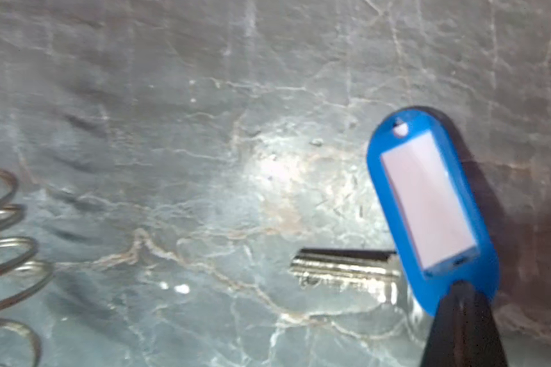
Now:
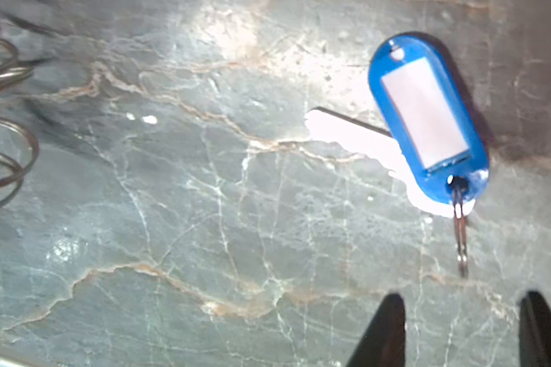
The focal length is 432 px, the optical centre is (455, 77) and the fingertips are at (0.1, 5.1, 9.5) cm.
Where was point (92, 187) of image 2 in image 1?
[116, 363]
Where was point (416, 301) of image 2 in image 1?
out of view
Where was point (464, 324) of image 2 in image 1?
out of view
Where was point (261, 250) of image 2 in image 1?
out of view
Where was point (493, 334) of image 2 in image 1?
out of view
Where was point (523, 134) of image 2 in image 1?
out of view
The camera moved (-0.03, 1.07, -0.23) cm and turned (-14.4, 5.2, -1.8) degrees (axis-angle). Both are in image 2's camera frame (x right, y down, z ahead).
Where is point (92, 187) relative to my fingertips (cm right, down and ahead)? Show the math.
In image 1: (116, 363)
Lens distortion: small, but non-square pixels can throw off triangulation
Estimated depth ~ 13.9 cm
Right of the camera ~ -11.7 cm
Down from the camera ~ 3.3 cm
Offset = (right, down, depth) - fingertips = (-11.7, 3.3, 13.9) - (0.1, 5.1, 9.5) = (-11.8, -1.8, 4.4) cm
Would closing now pinch that exact spot? no
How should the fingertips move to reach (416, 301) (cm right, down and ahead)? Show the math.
In image 1: out of view, so can't triangulate
Estimated depth ~ 14.4 cm
Right of the camera ~ -1.3 cm
Down from the camera ~ 7.0 cm
Offset = (right, down, depth) - fingertips = (-1.3, 7.0, 14.4) - (0.1, 5.1, 9.5) = (-1.4, 1.9, 4.9) cm
Would closing now pinch that exact spot? no
